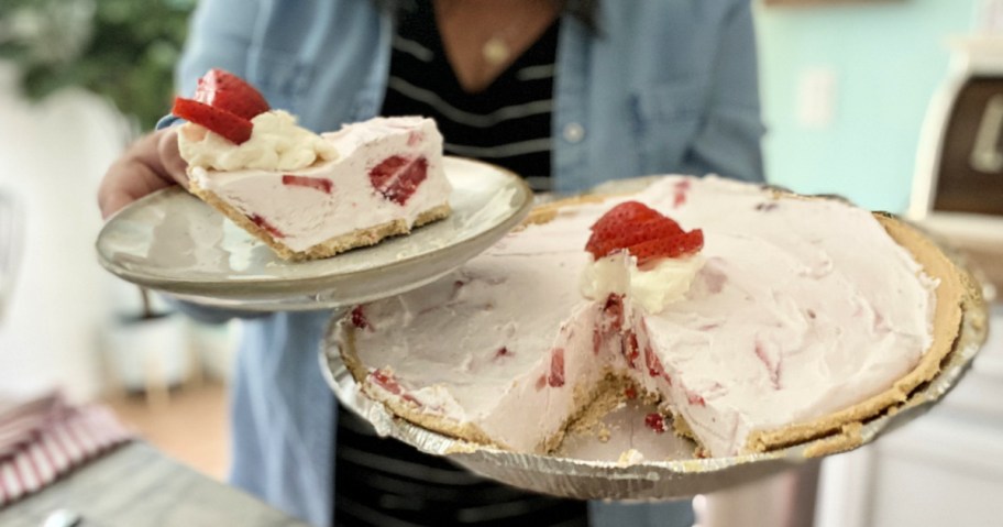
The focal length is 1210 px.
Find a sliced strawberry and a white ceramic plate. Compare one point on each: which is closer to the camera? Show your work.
Sliced strawberry: at (641, 234), depth ≈ 49.9 cm
White ceramic plate: at (275, 283), depth ≈ 43.3 cm
Depths: 43.3 < 49.9
Closer: white ceramic plate
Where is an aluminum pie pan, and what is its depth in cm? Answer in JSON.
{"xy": [649, 470], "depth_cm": 40.9}
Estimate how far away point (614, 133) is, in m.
0.67
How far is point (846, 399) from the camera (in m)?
0.43
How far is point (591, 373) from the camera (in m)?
0.53
